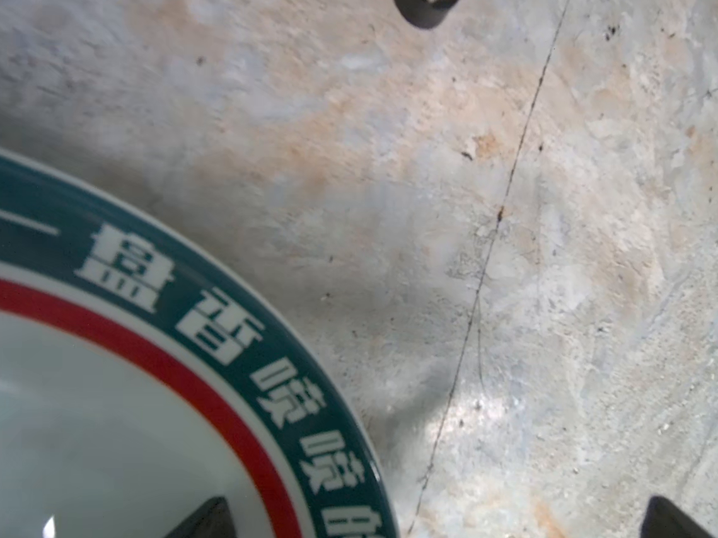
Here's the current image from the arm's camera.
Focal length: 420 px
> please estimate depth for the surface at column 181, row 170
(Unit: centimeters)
10.4 cm.
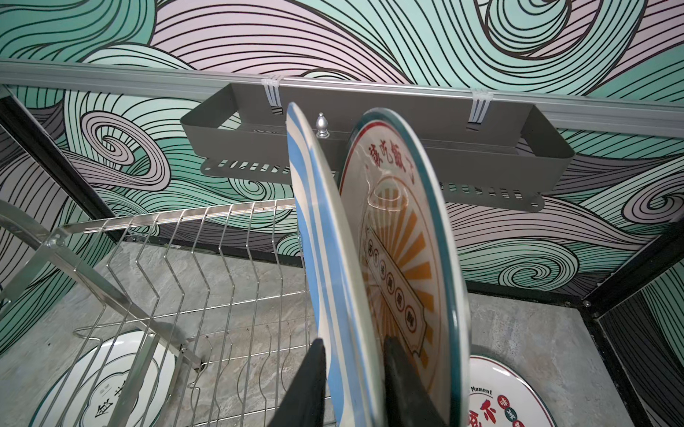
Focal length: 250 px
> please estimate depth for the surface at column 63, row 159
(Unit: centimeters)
57.4 cm.
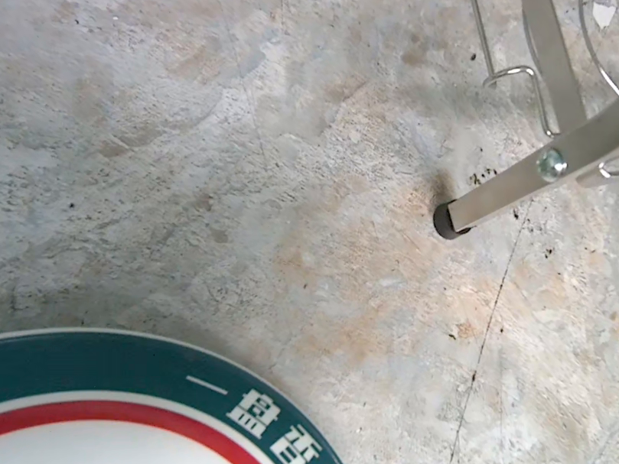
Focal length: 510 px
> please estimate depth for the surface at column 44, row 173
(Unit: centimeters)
19.3 cm.
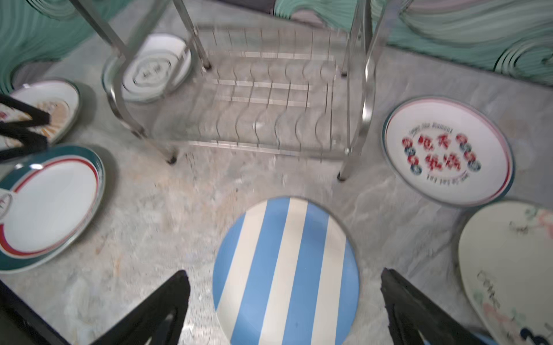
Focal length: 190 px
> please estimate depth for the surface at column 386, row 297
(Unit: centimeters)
7.9 cm.
